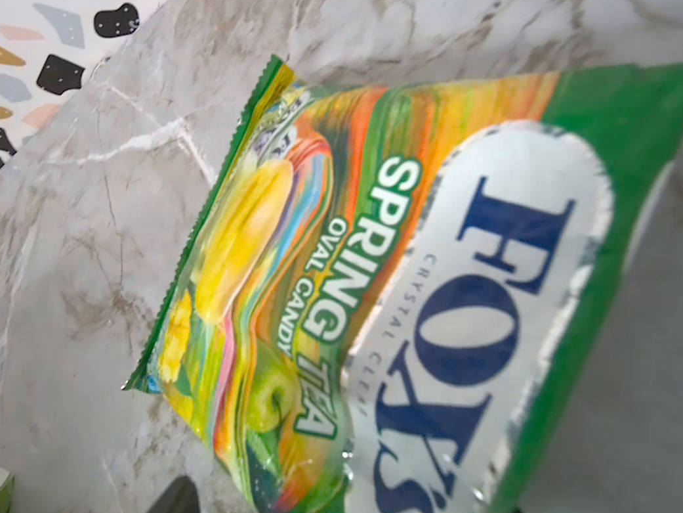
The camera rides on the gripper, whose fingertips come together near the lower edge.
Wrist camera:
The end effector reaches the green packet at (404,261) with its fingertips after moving 0.6 in to the right, 1.6 in up and 0.9 in forward.
